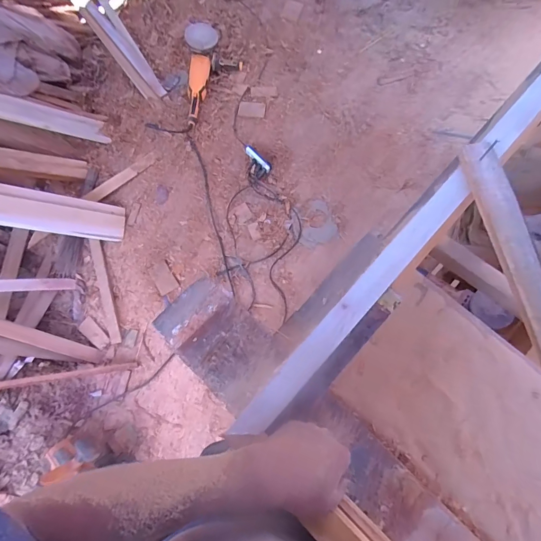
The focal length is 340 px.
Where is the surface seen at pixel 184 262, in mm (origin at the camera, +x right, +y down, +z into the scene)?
(-366, -33, 1435)

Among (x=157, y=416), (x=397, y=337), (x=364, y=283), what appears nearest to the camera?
(x=364, y=283)

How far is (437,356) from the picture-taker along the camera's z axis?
0.507m

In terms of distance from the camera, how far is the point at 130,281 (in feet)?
4.620

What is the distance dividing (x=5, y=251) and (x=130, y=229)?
499 millimetres

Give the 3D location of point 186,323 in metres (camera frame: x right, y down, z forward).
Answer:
(-0.131, 0.083, 0.533)

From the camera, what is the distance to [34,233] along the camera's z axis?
1.398m

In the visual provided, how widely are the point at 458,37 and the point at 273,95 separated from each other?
1.019m

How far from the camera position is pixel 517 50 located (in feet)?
5.401

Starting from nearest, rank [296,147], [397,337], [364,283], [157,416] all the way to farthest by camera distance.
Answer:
1. [364,283]
2. [397,337]
3. [157,416]
4. [296,147]

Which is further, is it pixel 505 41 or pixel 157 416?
pixel 505 41

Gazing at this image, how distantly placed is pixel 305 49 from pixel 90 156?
120.6cm

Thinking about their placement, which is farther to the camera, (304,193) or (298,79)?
(298,79)

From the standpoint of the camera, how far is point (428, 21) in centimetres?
178.7

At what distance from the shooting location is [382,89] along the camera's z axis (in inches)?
66.02

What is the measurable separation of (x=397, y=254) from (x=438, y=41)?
6.208ft

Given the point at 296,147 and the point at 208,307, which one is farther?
the point at 296,147

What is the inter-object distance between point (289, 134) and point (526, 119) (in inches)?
48.09

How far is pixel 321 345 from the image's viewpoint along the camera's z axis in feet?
1.408

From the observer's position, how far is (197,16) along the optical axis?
6.087 feet

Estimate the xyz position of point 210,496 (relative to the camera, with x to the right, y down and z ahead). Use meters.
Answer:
(-0.054, 0.203, 0.305)

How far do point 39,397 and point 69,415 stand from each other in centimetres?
12.4

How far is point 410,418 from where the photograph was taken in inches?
19.55
